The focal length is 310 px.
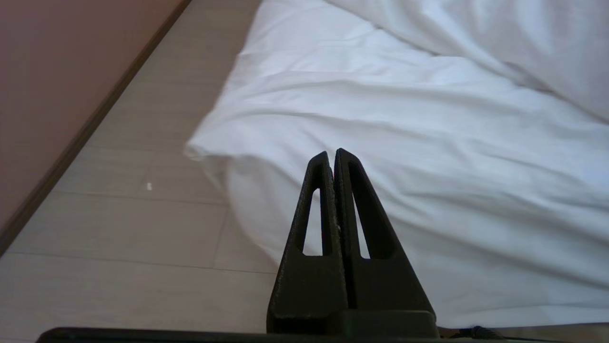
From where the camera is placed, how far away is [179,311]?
72.4 centimetres

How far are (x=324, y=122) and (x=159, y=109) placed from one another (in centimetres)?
103.5

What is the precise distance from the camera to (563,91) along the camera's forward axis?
1.061ft

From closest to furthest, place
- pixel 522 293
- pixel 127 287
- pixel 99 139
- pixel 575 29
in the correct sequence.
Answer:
pixel 575 29
pixel 522 293
pixel 127 287
pixel 99 139

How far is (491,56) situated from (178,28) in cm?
159.9

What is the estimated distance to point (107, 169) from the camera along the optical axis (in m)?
0.994

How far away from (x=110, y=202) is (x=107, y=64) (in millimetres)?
566

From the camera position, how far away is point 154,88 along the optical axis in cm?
126.3

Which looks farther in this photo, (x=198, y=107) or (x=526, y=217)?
(x=198, y=107)

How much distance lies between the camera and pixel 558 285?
1.356ft

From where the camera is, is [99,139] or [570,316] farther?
[99,139]

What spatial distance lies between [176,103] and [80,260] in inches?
25.39

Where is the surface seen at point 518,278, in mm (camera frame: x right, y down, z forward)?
(287, 144, 410)

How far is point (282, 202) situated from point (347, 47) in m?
0.213

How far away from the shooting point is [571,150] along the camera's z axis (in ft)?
1.014

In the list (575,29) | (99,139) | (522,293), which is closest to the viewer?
(575,29)

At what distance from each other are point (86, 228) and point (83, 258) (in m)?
0.092

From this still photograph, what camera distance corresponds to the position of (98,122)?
3.669ft

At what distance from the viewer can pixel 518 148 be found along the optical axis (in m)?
0.312

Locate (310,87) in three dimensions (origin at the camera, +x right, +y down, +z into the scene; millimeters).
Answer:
(7, -93, 345)

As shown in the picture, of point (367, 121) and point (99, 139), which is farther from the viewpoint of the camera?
point (99, 139)

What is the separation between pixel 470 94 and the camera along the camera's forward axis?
32.2cm

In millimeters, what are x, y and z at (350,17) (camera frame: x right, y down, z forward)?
(68, -228, 460)
